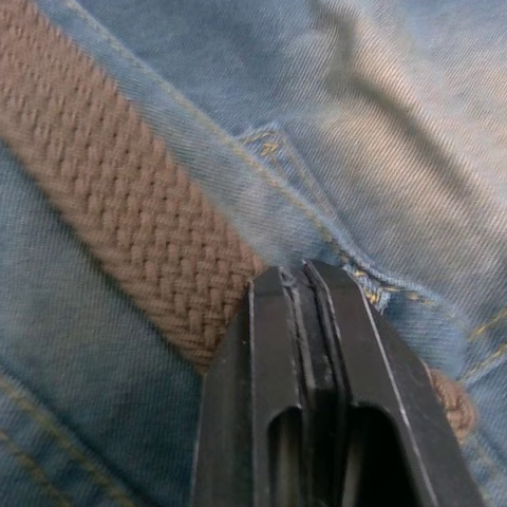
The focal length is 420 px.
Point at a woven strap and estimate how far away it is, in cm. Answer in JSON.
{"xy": [157, 237], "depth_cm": 8.9}
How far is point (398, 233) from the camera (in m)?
0.103
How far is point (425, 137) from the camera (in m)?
0.111
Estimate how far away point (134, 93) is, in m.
0.112
